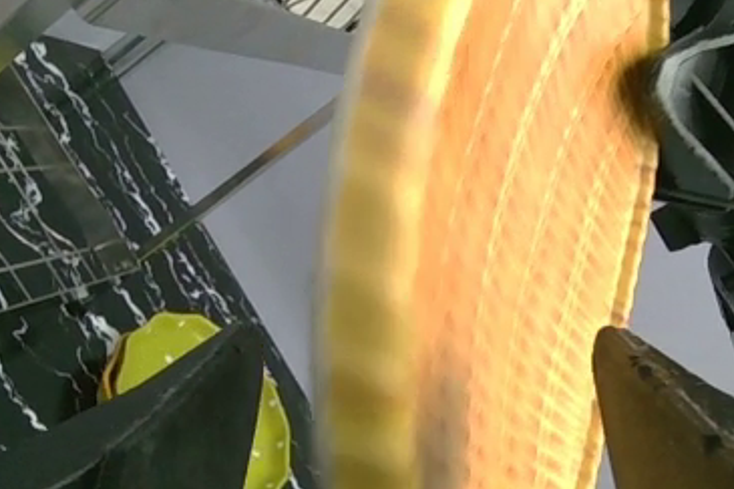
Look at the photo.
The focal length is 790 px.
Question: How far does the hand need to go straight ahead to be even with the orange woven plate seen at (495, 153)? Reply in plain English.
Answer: 38 mm from the fingertips.

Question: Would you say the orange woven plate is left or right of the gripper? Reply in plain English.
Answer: From what I can see, right.

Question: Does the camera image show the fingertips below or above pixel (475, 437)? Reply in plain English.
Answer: The fingertips appear above pixel (475, 437) in the camera image.

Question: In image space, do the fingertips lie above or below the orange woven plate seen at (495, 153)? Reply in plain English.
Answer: In the image, the fingertips are below the orange woven plate seen at (495, 153).

